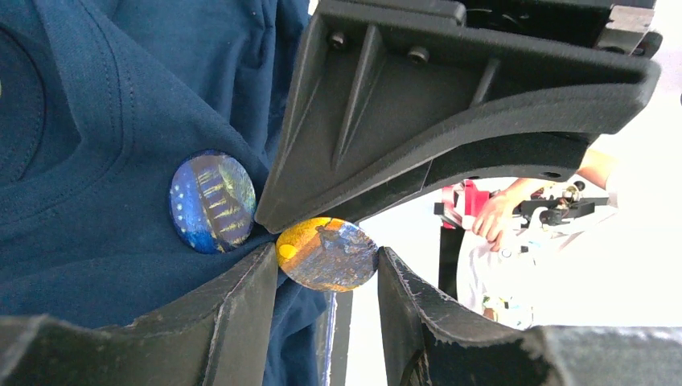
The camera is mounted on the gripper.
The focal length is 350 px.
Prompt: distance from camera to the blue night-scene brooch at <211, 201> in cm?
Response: About 13.8 centimetres.

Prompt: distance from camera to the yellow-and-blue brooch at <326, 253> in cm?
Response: About 14.3 centimetres.

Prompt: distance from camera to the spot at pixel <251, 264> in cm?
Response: About 11.4 centimetres.

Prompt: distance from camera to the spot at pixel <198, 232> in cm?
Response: About 13.9 centimetres.

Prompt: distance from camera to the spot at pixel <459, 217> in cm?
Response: About 99.1 centimetres.

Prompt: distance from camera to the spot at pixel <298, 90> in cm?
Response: About 11.9 centimetres.

